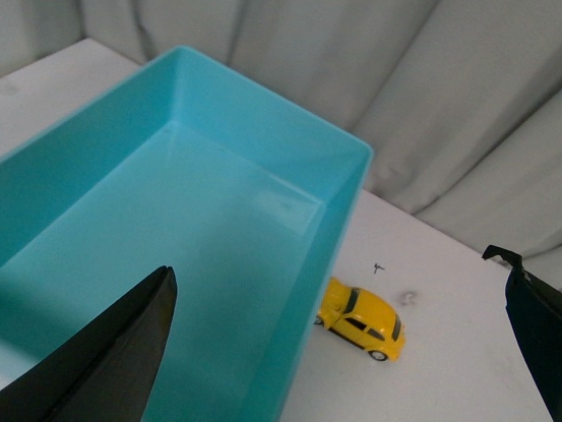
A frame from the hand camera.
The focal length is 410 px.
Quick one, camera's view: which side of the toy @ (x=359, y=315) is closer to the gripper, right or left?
Left.

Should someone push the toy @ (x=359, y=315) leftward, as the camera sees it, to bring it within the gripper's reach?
Yes.

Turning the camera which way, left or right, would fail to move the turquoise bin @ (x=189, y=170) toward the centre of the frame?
Right.

